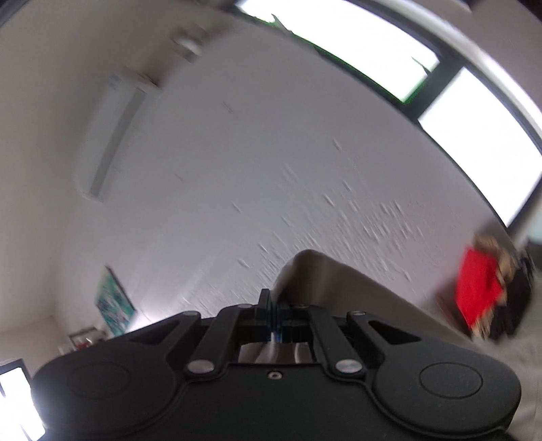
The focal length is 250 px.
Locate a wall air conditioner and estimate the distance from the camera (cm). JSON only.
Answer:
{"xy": [112, 136], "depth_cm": 108.0}

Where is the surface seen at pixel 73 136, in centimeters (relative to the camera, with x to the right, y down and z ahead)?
(-125.2, -62.9, 108.9)

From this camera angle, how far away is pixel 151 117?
3.388ft

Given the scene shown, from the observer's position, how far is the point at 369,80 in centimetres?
72.1

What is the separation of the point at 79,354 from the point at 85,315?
1986mm

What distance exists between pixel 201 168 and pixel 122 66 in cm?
91.2

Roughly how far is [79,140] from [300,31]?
1385 millimetres

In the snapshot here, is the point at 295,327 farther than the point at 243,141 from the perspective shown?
No

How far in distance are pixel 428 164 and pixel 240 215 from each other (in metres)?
0.682

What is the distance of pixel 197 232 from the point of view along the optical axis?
3.284ft

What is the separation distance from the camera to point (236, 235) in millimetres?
942

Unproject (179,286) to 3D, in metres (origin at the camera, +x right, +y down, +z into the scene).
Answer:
(-0.429, 0.219, 1.066)

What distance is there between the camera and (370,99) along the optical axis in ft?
2.372

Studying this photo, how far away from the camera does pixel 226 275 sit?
980mm

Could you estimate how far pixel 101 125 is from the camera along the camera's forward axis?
1.067 m

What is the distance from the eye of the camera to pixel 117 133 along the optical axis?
3.579ft

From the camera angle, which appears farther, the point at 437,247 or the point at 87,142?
the point at 87,142

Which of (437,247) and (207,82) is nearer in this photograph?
(437,247)
